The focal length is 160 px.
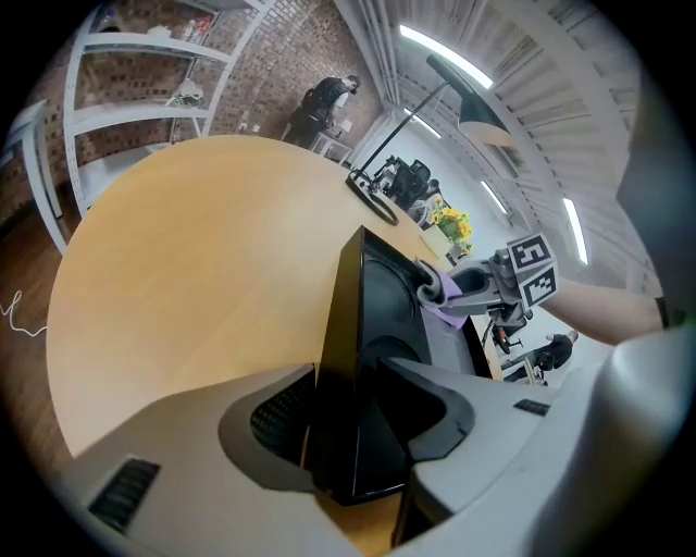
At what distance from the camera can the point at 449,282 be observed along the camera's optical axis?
0.241m

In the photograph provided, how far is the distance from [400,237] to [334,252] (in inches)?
11.83

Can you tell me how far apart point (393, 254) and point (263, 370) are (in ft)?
0.622

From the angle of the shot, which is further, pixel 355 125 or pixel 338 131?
pixel 355 125

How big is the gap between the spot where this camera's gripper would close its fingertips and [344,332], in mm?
19

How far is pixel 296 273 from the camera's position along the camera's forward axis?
15.8cm

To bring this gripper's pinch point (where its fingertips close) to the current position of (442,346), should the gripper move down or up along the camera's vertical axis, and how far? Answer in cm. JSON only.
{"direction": "down", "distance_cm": 3.7}

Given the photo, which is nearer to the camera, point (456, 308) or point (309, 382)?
point (309, 382)

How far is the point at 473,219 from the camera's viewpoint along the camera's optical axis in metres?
4.016

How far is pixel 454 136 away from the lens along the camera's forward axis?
291.2cm

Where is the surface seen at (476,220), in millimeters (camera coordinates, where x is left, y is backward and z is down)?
(-3767, -3989, -1644)

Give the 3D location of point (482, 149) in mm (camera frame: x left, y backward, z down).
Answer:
(-2915, -2453, -2767)

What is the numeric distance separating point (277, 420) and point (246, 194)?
240 millimetres

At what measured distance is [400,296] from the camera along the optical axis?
0.189m

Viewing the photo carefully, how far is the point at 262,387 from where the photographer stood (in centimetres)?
6.5

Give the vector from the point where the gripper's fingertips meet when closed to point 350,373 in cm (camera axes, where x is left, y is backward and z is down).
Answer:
(0.7, 1.1, 1.1)

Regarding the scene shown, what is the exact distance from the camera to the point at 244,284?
12.0cm

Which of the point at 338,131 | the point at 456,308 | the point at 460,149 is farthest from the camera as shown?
the point at 460,149

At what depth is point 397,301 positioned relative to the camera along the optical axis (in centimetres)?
17.8

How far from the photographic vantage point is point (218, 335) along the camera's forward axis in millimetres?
88

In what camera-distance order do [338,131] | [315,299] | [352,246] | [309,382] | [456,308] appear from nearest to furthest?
[309,382], [315,299], [352,246], [456,308], [338,131]

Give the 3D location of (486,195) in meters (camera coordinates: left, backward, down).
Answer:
(-3.902, -3.570, -2.292)

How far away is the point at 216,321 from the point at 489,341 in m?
0.690

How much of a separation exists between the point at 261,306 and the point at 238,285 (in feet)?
0.083

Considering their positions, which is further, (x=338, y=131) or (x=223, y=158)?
(x=338, y=131)

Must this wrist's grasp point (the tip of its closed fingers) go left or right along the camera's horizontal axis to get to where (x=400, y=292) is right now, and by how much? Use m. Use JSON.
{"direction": "right", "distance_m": 0.056}

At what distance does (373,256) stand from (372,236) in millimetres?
25
